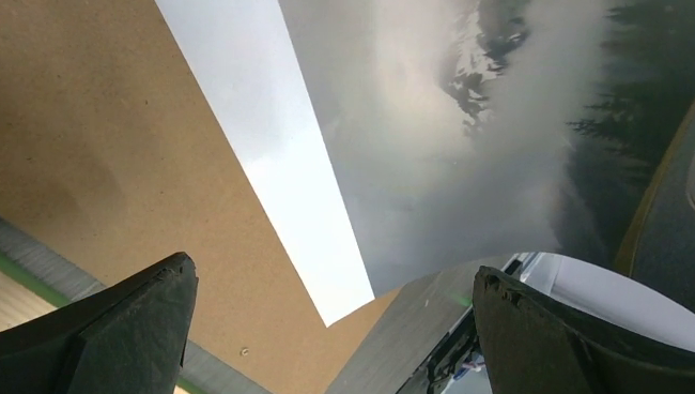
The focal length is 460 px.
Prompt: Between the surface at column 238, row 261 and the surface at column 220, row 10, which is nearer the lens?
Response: the surface at column 220, row 10

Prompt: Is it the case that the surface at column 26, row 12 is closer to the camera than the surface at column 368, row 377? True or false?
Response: true

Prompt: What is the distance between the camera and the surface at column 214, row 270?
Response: 0.212 meters

